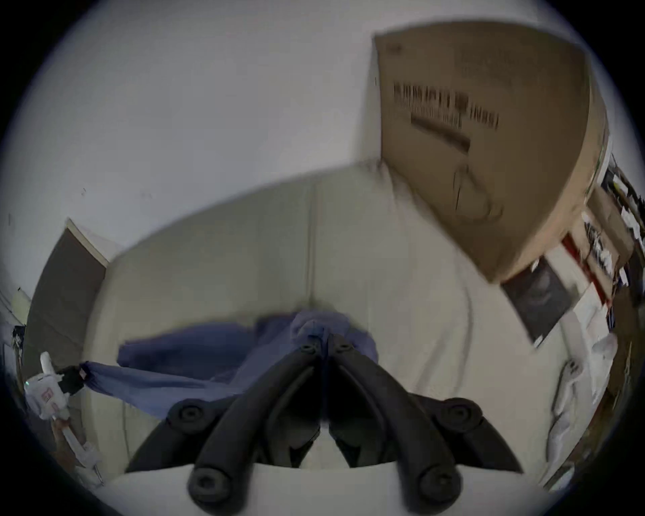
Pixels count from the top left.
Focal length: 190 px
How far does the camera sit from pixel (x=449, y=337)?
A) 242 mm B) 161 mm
A)
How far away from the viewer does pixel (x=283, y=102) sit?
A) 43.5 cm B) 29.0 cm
A)
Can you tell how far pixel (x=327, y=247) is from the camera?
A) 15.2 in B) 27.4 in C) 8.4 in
A)
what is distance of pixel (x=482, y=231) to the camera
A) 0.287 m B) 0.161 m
A)
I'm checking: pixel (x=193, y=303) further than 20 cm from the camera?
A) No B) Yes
B)
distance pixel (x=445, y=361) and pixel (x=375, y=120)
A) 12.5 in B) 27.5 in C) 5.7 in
B)
